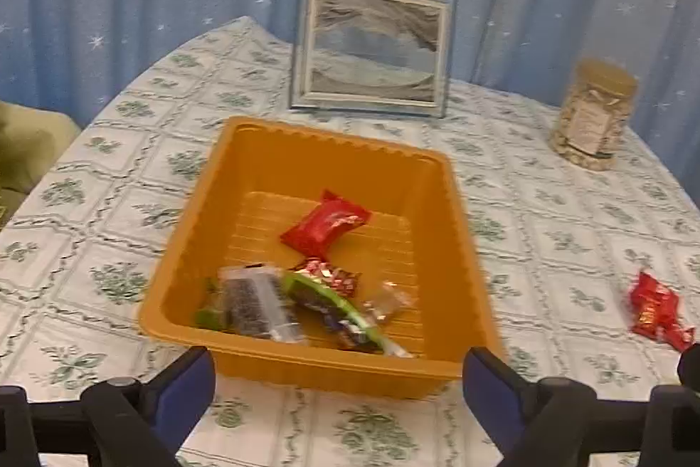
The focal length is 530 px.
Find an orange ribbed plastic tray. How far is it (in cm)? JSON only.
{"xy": [265, 173], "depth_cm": 48.9}
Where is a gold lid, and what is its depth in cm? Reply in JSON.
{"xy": [597, 73], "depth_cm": 63.9}
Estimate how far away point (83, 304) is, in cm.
34.7
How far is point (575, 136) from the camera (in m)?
0.68
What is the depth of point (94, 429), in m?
0.08
